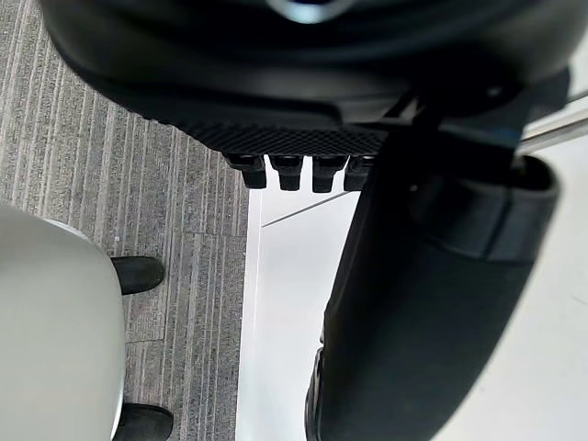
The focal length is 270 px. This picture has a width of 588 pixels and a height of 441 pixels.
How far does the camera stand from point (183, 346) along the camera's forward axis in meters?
0.548

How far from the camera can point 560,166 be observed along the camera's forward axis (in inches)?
5.19

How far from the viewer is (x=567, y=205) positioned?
0.129 metres

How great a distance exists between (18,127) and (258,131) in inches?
26.12

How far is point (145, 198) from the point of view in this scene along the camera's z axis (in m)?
0.548

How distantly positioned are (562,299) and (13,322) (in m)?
0.237

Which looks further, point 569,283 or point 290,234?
point 290,234

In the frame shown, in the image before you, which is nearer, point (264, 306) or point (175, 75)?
point (175, 75)

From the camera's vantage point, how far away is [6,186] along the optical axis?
18.07 inches

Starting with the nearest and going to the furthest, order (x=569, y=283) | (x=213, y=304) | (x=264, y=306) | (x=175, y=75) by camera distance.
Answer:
(x=175, y=75), (x=569, y=283), (x=264, y=306), (x=213, y=304)

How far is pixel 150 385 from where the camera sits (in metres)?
0.517

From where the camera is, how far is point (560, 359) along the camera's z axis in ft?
0.414

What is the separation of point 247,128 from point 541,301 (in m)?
0.159

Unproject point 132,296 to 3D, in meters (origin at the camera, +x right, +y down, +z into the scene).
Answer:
(-0.332, 0.122, 0.523)

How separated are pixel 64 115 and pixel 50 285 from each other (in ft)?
1.834

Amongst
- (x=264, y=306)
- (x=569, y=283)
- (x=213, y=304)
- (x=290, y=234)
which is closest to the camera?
(x=569, y=283)

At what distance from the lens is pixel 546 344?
0.132m

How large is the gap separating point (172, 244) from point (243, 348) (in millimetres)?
262

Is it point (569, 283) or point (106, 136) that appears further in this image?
point (106, 136)

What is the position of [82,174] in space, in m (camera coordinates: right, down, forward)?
(-0.416, -0.107, 0.508)

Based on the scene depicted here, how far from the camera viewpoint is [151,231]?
0.548 meters

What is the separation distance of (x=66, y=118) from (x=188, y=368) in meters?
0.527

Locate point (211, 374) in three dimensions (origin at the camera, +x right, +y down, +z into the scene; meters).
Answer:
(-0.196, 0.293, 0.565)
